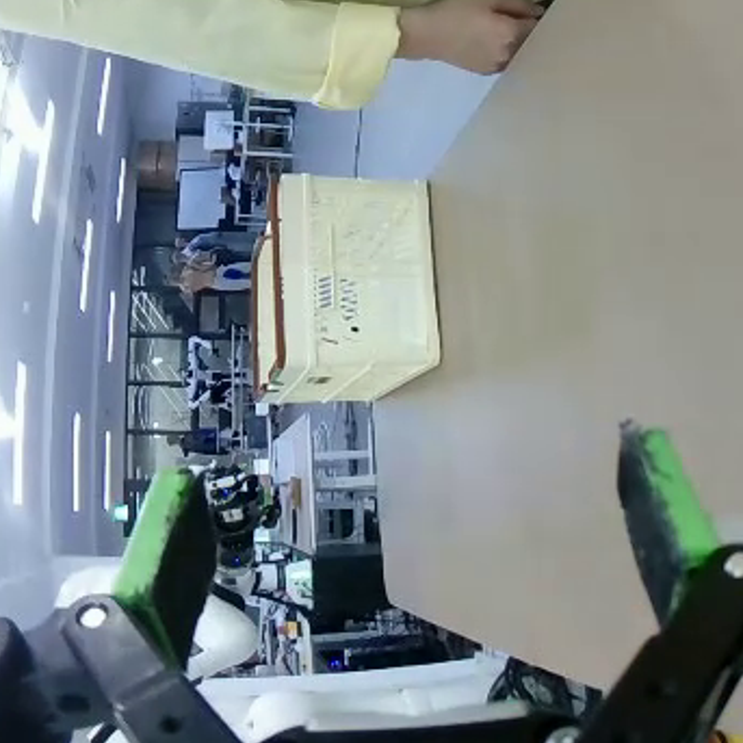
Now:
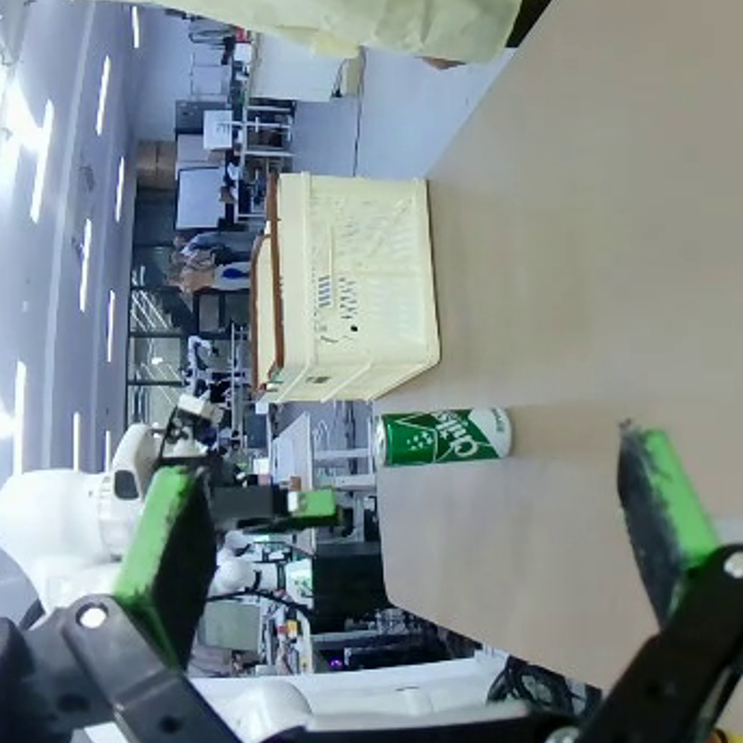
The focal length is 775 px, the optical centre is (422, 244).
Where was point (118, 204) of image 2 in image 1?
[118, 205]
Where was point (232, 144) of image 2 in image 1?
[233, 144]
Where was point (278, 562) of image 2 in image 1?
[278, 562]
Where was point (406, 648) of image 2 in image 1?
[405, 649]
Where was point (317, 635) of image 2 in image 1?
[317, 636]
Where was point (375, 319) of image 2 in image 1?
[376, 320]
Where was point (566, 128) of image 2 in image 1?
[567, 130]
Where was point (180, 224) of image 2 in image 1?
[181, 224]
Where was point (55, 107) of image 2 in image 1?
[56, 107]
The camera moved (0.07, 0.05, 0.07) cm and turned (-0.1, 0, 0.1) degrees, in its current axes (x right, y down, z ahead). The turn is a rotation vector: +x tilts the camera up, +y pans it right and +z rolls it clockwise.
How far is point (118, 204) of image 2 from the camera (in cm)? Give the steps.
Same point in image 1: (118, 205)
Lens distortion: too large to triangulate
Depth by eye ≈ 502.4 cm
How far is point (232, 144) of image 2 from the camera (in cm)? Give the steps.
Same point in image 1: (233, 144)
Lens distortion: small
Corrected for the turn = (233, 144) rotated by (0.1, 0, -0.1) degrees = (233, 143)
Disparity in x = 233 - 232 = 1 px, too small to triangulate
Depth by eye ≈ 507.9 cm
